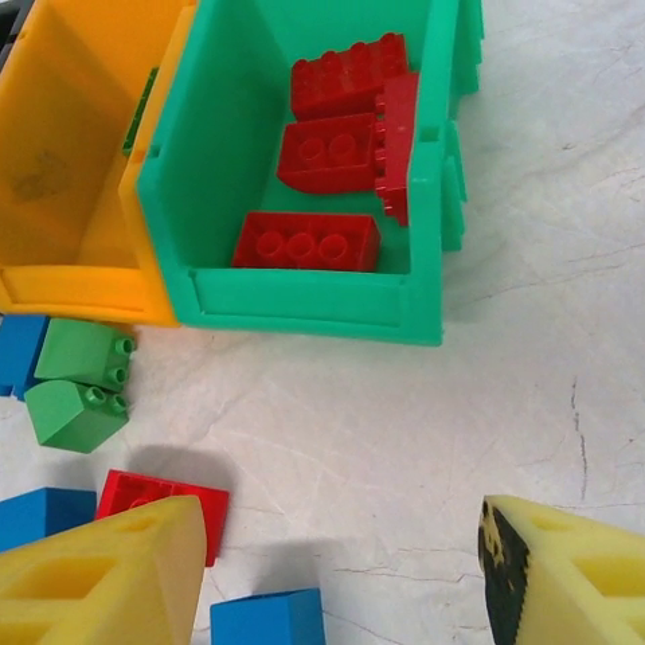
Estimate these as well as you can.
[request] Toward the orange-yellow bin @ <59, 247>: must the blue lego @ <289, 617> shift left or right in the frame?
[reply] Left.
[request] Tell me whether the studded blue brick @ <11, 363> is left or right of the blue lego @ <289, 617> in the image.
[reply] Left.
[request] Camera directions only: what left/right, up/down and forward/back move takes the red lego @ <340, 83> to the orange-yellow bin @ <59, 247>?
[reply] 16.5cm to the left, 7.9cm down, 3.7cm forward.
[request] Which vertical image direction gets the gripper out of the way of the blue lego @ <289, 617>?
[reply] Up.
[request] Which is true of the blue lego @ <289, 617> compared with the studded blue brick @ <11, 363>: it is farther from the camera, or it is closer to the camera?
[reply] Closer.
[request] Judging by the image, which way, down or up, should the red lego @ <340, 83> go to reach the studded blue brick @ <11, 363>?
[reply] Down.
